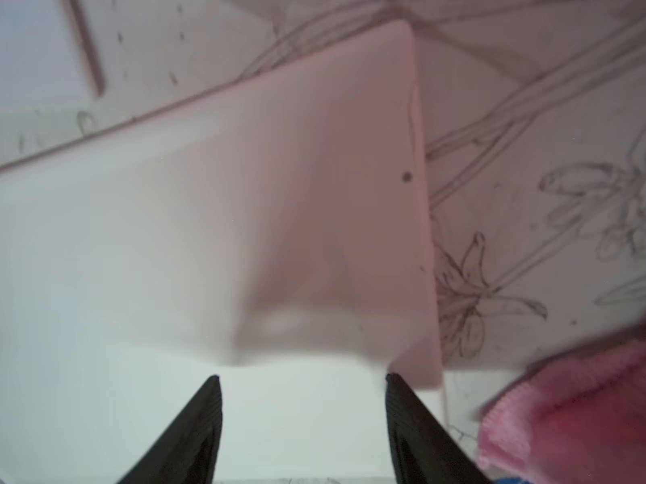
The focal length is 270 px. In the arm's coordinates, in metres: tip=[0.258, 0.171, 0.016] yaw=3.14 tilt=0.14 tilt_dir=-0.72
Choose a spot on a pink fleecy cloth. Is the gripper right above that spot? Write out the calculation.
Pink fleecy cloth: at (598, 422)
Going straight down, the gripper lands at: (308, 365)
Offset right in the image ~ 0.095 m
Offset up in the image ~ -0.001 m
Image right, in the arm's axes = (cos(yaw), sin(yaw)) = (cos(3.14), sin(3.14)) = (-1.000, 0.002)
Image up, in the arm's axes = (-sin(yaw), cos(yaw)) = (-0.002, -1.000)
Move = offset right * image right + offset up * image up = 0.095 * (-1.000, 0.002) + (-0.001) * (-0.002, -1.000) = (-0.095, 0.001) m
Goal = tip + move = (0.258, 0.171) + (-0.095, 0.001) = (0.163, 0.172) m
Distance to move = sqrt((-0.095)**2 + 0.001**2) = 0.095 m
Lined up (within 0.02 m)? 0.095 >= 0.02, so no
